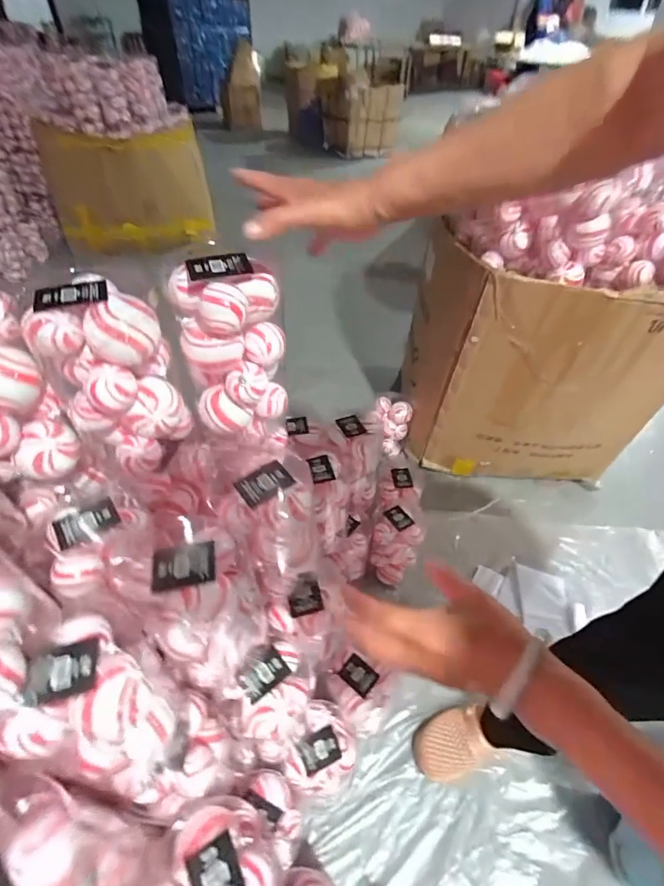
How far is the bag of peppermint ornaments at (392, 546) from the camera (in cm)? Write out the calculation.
Opposite edges: (406, 510), (380, 583)
True span ≈ 19.0 cm
Apparent span = √((406 - 380)² + (583 - 510)²) = 77 px
Focal length ≈ 420 px
Depth = focal length × true span / apparent span = 420 × 19.0 / 77 = 103.6 cm
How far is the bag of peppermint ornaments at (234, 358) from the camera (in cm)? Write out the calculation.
Opposite edges: (218, 255), (240, 437)
True span ≈ 21.3 cm
Apparent span = √((240 - 218)² + (437 - 255)²) = 183 px
Depth = focal length × true span / apparent span = 420 × 21.3 / 183 = 48.9 cm
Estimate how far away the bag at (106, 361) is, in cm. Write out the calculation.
Opposite edges: (50, 286), (160, 470)
True span ≈ 23.3 cm
Apparent span = √((160 - 50)² + (470 - 286)²) = 214 px
Depth = focal length × true span / apparent span = 420 × 23.3 / 214 = 45.7 cm
